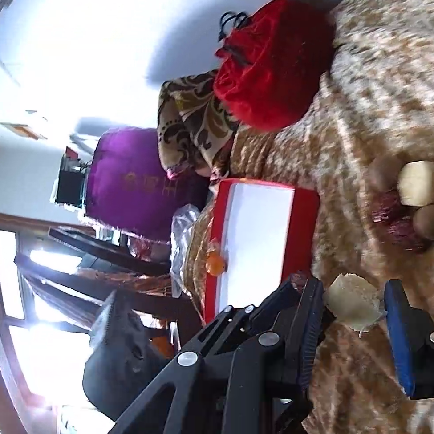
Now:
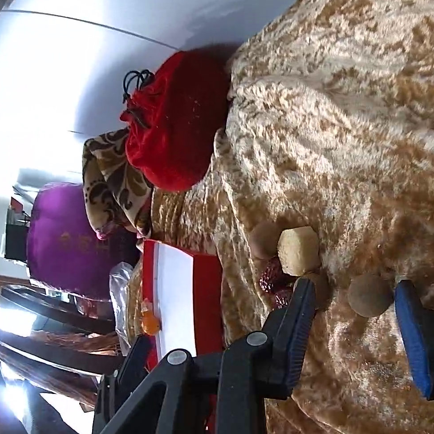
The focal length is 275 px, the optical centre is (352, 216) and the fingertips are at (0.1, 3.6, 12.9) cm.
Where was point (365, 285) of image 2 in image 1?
out of view
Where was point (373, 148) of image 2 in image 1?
out of view
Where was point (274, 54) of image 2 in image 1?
[389, 8]
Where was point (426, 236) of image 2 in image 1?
out of view
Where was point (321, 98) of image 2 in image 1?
out of view
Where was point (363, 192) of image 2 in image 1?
out of view
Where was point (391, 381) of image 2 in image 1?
out of view
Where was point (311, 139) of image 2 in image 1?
out of view
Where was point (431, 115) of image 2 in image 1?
out of view
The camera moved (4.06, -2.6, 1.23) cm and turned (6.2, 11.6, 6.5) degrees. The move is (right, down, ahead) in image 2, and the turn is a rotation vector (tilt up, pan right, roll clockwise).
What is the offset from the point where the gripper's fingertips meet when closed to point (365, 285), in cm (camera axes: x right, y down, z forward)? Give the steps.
Same point in image 1: out of view, so can't triangulate
Estimated depth ≈ 13.1 cm
Right of the camera = (x − centre x) × depth ÷ focal length = (365 − 352) × 13.1 ÷ 275 = 0.6 cm
Down from the camera = (y − centre y) × depth ÷ focal length = (285 − 216) × 13.1 ÷ 275 = 3.3 cm
Offset = (right, down, depth) − fingertips = (0.6, 3.3, 13.1) − (0.1, 3.6, 12.9) = (0.5, -0.3, 0.2) cm
If I closed now, would that point be between the fingertips? yes
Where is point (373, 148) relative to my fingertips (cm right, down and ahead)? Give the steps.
Same point in image 1: out of view, so can't triangulate
Estimated depth ≈ 14.1 cm
Right of the camera = (x − centre x) × depth ÷ focal length = (373 − 352) × 14.1 ÷ 275 = 1.1 cm
Down from the camera = (y − centre y) × depth ÷ focal length = (148 − 216) × 14.1 ÷ 275 = -3.5 cm
Offset = (right, down, depth) − fingertips = (1.1, -3.5, 14.1) − (0.1, 3.6, 12.9) = (1.0, -7.1, 1.2) cm
If I closed now, would that point be between the fingertips? no
